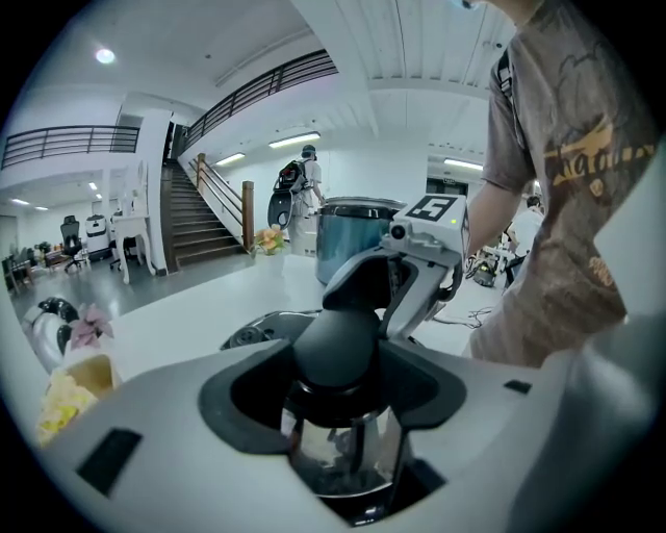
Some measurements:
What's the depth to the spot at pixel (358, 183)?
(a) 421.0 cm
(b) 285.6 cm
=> (b) 285.6 cm
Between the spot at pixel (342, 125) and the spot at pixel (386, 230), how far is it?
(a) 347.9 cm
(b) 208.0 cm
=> (a) 347.9 cm
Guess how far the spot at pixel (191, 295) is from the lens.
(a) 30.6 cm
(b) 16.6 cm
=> (a) 30.6 cm
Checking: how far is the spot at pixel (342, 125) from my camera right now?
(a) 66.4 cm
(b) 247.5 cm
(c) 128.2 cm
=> (b) 247.5 cm
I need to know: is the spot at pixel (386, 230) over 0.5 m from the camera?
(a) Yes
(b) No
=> (b) No
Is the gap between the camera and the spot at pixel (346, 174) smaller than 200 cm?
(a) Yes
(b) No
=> (b) No
